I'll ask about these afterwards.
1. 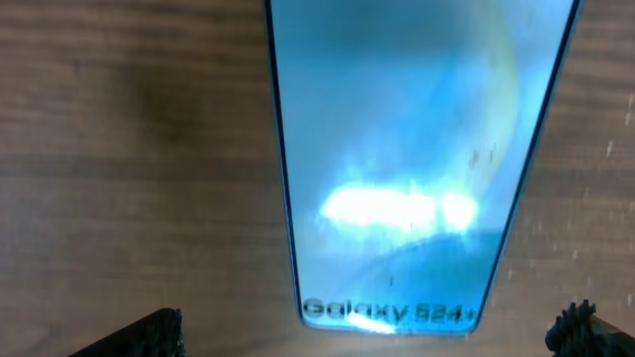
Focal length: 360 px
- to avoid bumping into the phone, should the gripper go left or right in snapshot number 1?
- Left.
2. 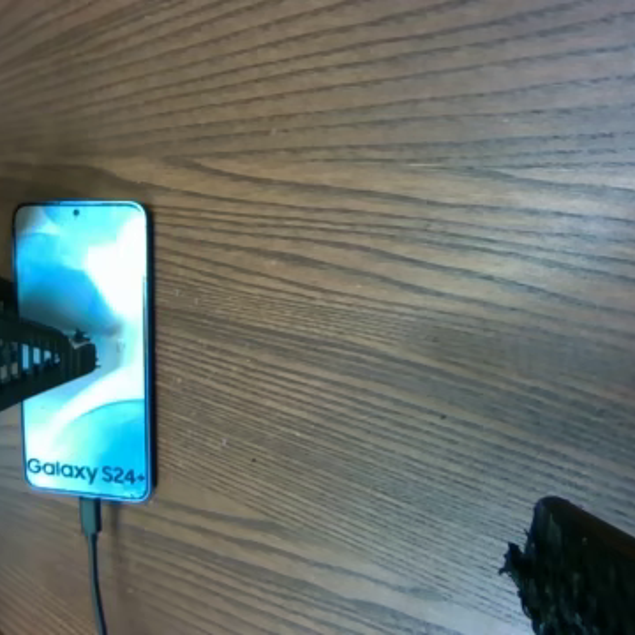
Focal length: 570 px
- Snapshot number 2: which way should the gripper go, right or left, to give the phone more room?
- Right.
